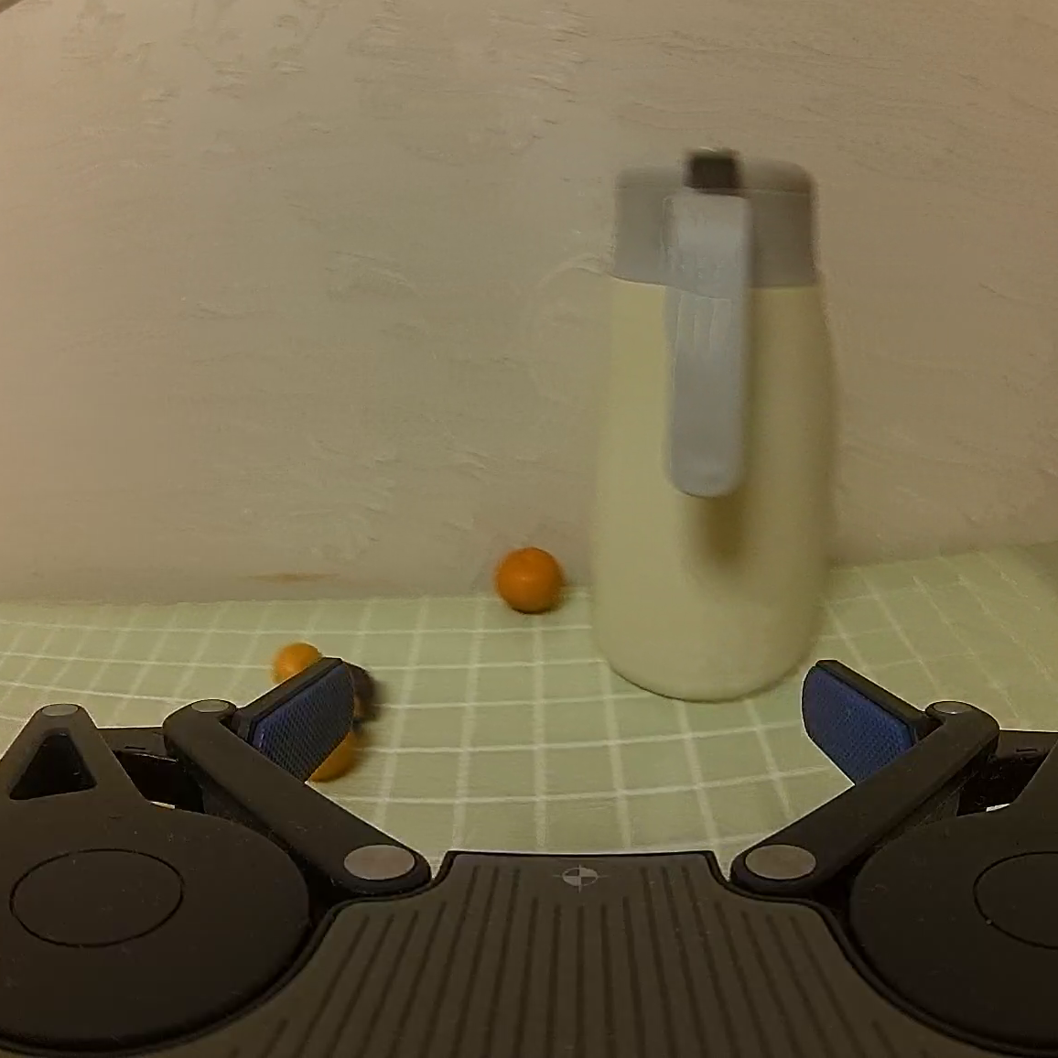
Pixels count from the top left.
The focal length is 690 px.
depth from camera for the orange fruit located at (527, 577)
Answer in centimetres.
43.0 cm from the camera.
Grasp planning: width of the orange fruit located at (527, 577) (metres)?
Maybe 0.044 m.
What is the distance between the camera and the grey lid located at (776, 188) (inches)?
About 10.2 in.
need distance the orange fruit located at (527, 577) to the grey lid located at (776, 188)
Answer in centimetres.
27.3 cm
